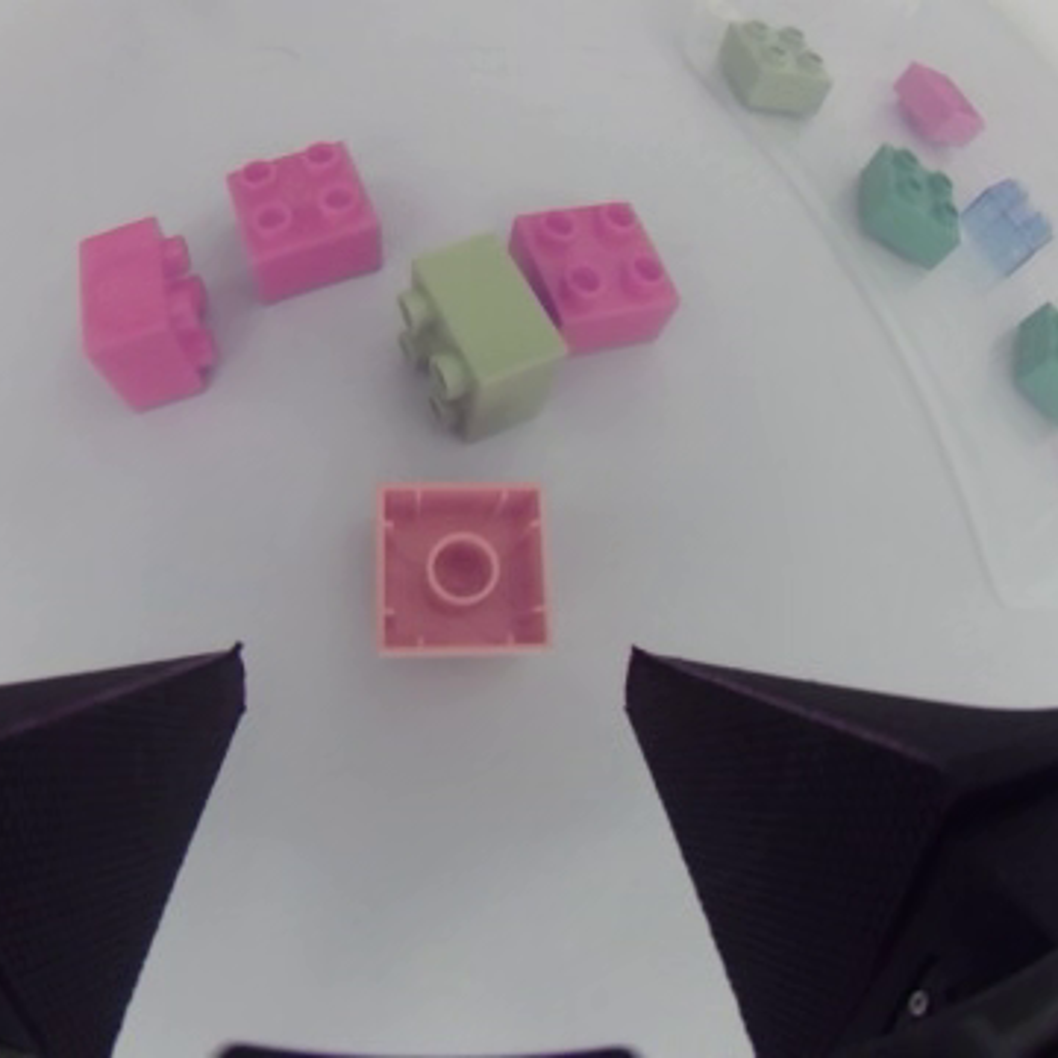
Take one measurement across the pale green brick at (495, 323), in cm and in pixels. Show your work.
True span: about 2.5 cm
Edge pixels: (426, 364), (535, 300)
Span in the image = sqrt((535 - 426)^2 + (364 - 300)^2) = 126 px
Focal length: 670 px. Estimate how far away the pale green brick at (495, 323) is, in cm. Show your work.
Distance = focal length * true span / span in the image = 670 * 2.5 / 126 = 13.3 cm
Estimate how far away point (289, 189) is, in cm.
14.7
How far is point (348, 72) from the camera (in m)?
0.18
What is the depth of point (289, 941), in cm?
11.7
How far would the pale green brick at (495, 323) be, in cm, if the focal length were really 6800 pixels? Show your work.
Distance = focal length * true span / span in the image = 6800 * 2.5 / 126 = 134.9 cm
